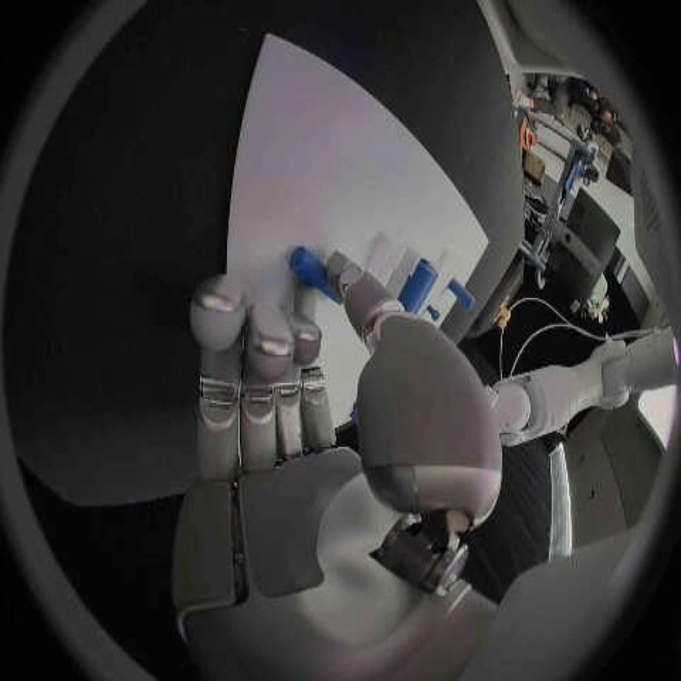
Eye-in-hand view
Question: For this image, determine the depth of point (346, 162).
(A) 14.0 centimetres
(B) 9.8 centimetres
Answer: (B)

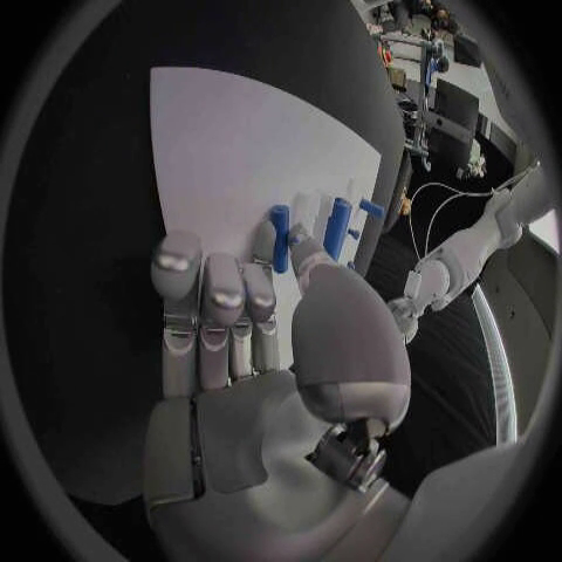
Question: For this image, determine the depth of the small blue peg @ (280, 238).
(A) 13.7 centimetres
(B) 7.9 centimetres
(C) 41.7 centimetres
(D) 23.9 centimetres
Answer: (A)

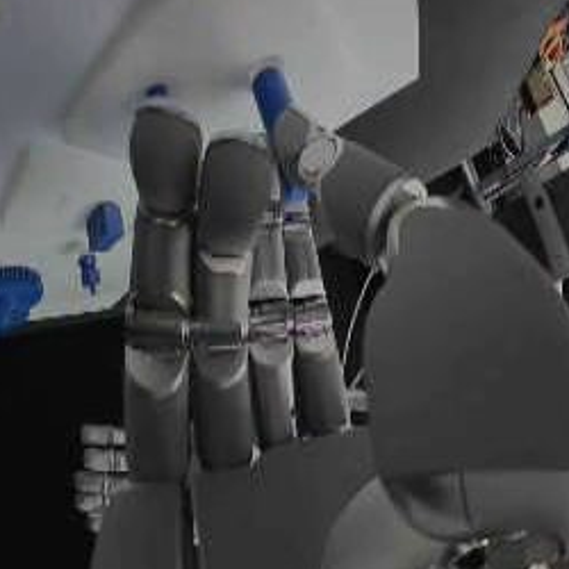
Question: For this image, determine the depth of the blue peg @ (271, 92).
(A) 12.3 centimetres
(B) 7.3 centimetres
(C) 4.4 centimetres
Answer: (A)

